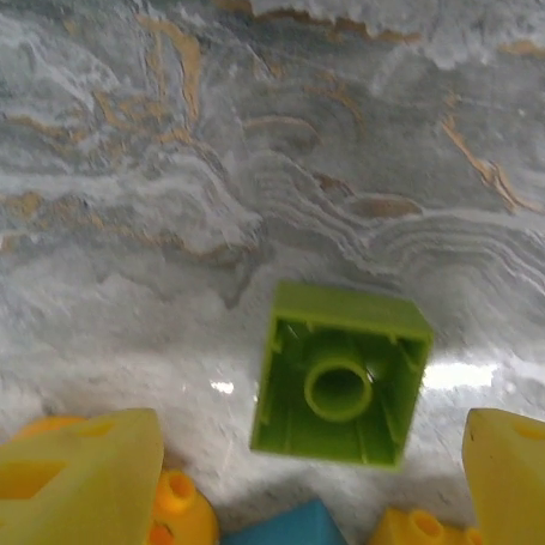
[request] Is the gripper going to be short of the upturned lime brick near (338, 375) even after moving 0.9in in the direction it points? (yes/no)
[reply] No
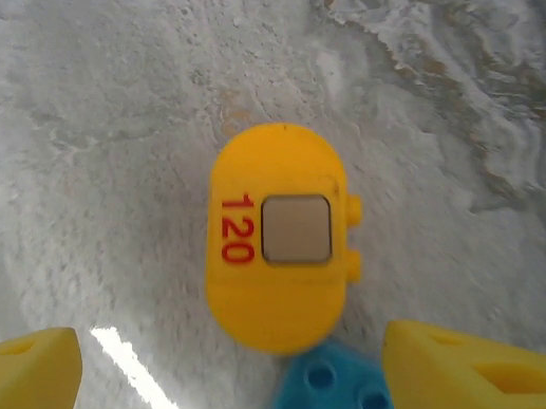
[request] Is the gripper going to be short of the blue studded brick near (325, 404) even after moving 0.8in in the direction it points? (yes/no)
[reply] No
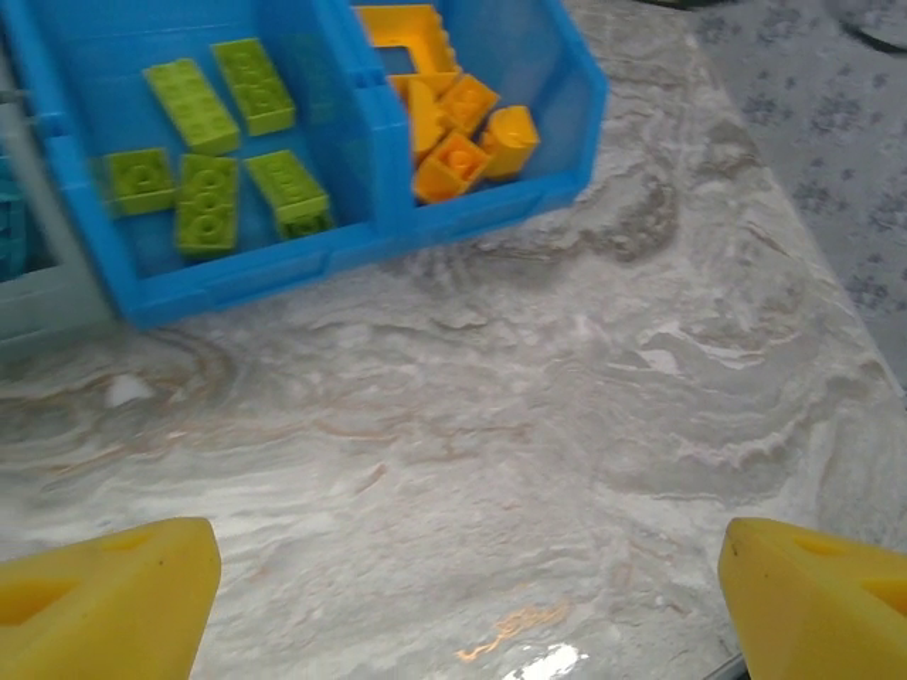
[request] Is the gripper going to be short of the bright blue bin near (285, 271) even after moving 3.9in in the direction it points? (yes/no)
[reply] Yes
